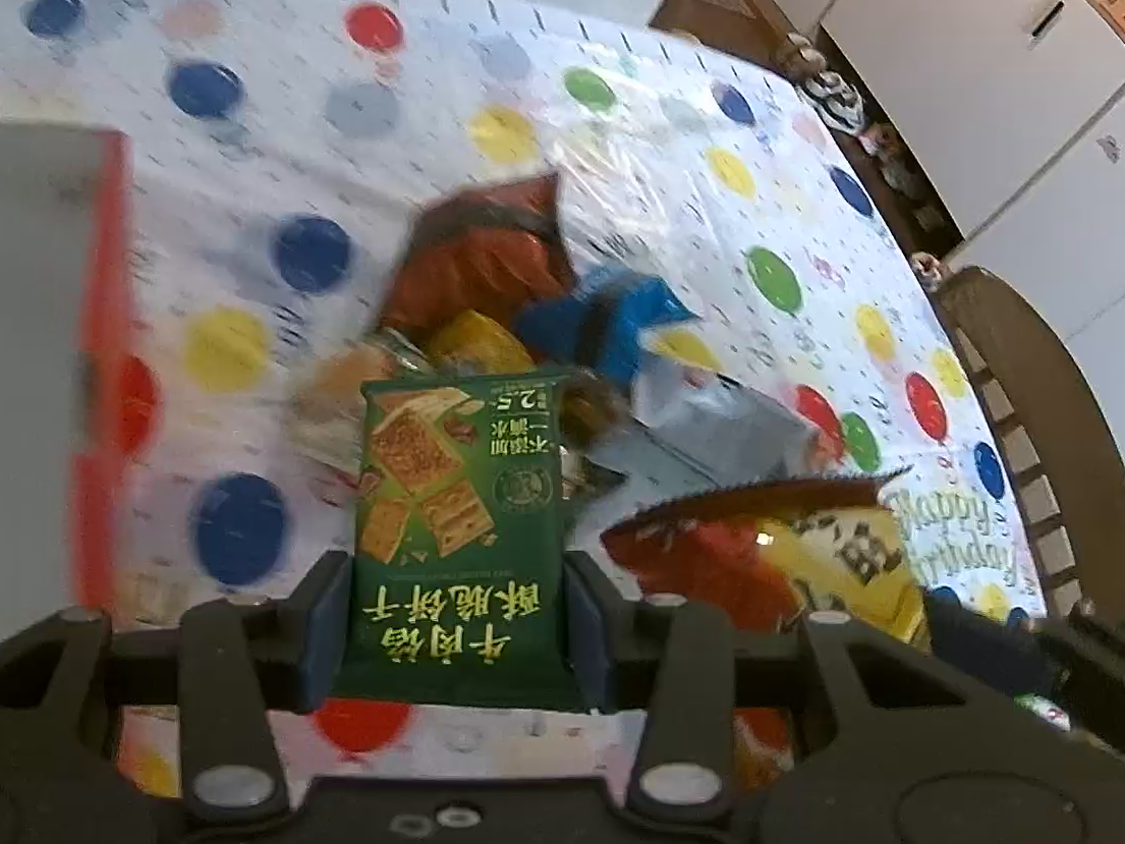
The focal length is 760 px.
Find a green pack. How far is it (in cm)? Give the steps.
Position in the image: (456, 568)
Edge pixels: (356, 541), (563, 541)
Apparent size = 563 − 356 = 207 px
True size ≈ 3.6 cm
Distance = focal length × true size ÷ apparent size = 760 × 3.6 ÷ 207 = 13.2 cm
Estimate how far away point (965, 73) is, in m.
1.674
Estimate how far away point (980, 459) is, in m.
0.443
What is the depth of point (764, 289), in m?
0.441
